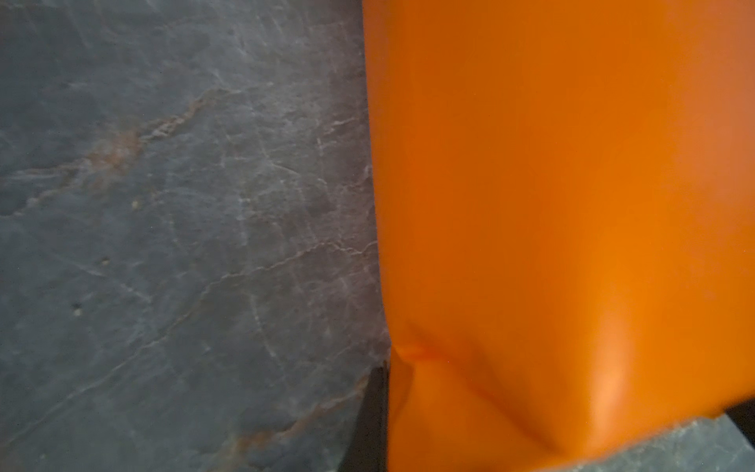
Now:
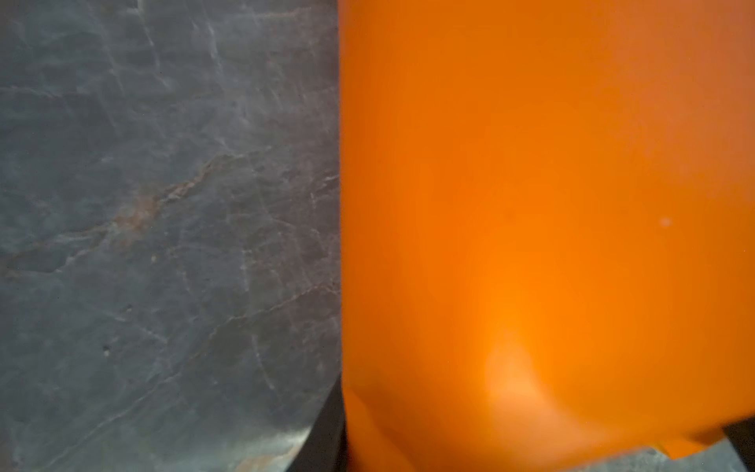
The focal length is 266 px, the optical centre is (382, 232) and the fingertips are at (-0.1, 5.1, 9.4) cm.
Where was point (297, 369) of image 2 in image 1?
[301, 335]
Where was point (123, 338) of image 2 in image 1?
[97, 295]
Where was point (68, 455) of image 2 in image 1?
[30, 431]
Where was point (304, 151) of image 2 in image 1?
[311, 90]
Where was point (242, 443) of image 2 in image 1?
[238, 418]
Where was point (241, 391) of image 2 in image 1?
[237, 359]
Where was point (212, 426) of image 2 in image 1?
[204, 398]
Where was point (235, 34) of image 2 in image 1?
out of view
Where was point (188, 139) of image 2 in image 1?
[177, 68]
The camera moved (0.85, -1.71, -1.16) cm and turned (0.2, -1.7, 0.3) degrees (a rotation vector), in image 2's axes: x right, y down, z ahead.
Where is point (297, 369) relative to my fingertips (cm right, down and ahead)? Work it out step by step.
In image 1: (301, 335)
Lens distortion: small
With the camera's turn undone = (301, 335) rotated by (-0.2, 1.7, -0.3) degrees = (310, 336)
Disparity in y = 336 - 369 = -33 px
Pixels from centre = 336 - 232 = 104 px
Depth = (focal length * move down - pixels from centre * move ahead) / disparity = (266 * (-1.71) - 104 * (-1.16)) / (-33) = (-454.86 - (-120.64)) / (-33) = -334.22 / (-33) = 10.1 cm
Right of the camera: about -3.2 cm
Down from the camera: about 4.9 cm
Offset = (right, down, depth) - fingertips = (-3.2, 4.9, 10.1) - (-0.1, 5.1, 9.4) = (-3.1, -0.2, 0.7) cm
Between the fingers? maybe
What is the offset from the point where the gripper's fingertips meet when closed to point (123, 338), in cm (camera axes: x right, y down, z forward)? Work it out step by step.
In image 1: (97, 295)
Lens distortion: small
With the camera's turn undone = (97, 295) rotated by (-0.2, 1.7, -0.3) degrees = (114, 295)
Disparity in y = 295 - 338 = -43 px
Pixels from centre = 295 - 232 = 63 px
Depth = (focal length * move down - pixels from centre * move ahead) / disparity = (266 * (-1.71) - 63 * (-1.16)) / (-43) = (-454.86 - (-73.08)) / (-43) = -381.78 / (-43) = 8.9 cm
Right of the camera: about -8.7 cm
Down from the camera: about 3.3 cm
Offset = (right, down, depth) - fingertips = (-8.7, 3.3, 8.9) - (-0.1, 5.1, 9.4) = (-8.6, -1.8, -0.5) cm
Between the fingers? no
